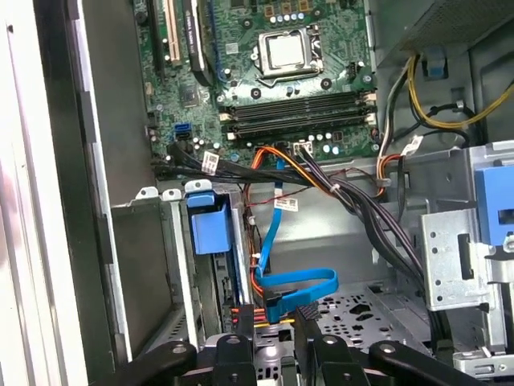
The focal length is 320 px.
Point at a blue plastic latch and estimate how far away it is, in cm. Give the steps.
Position in the image: (493, 181)
Endpoints: (494, 167), (494, 245)
Apparent size = 245 - 167 = 78 px
True size ≈ 4.6 cm
Depth = focal length * true size / apparent size = 320 * 4.6 / 78 = 18.9 cm
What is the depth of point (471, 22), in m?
0.26
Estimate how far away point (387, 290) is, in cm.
35.2
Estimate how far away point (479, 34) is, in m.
0.29
